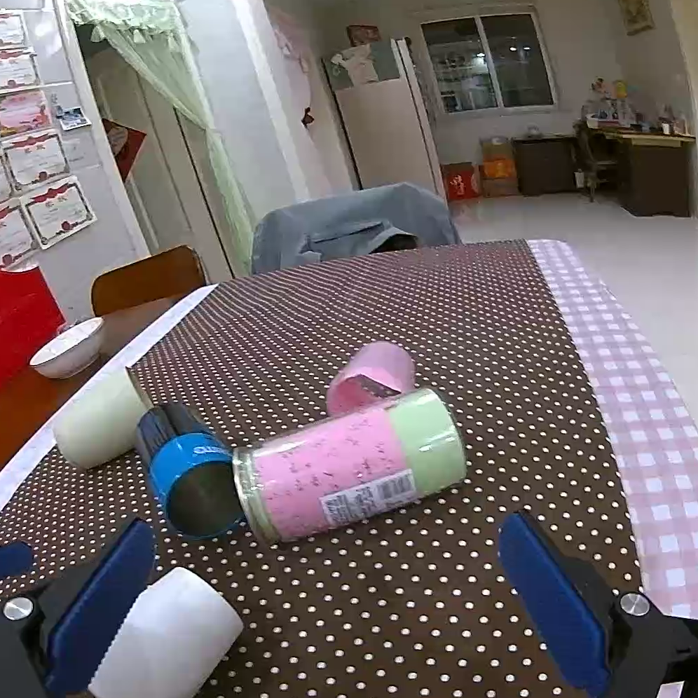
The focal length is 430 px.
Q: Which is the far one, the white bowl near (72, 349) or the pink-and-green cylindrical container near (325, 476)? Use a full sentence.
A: Ranking the white bowl near (72, 349) and the pink-and-green cylindrical container near (325, 476) by depth, the farther comes out as the white bowl.
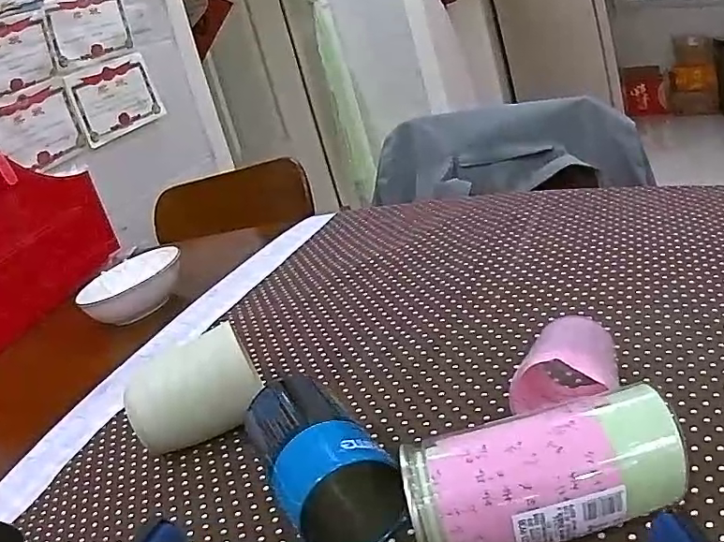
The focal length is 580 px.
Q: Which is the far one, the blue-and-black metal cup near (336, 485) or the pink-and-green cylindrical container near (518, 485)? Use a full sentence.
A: Ranking the blue-and-black metal cup near (336, 485) and the pink-and-green cylindrical container near (518, 485) by depth, the farther comes out as the blue-and-black metal cup.
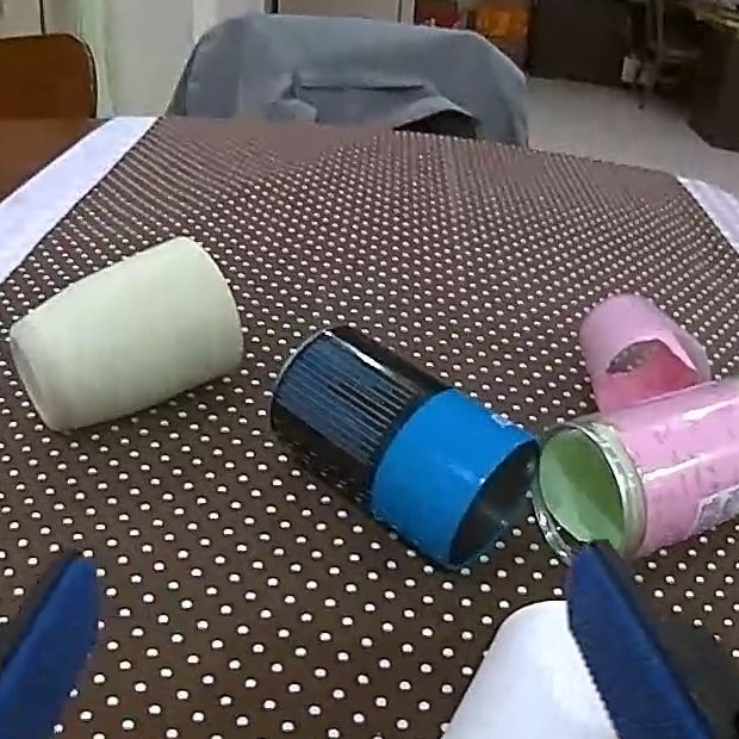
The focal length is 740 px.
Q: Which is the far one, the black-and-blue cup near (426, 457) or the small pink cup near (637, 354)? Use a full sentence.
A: Ranking the black-and-blue cup near (426, 457) and the small pink cup near (637, 354) by depth, the farther comes out as the small pink cup.
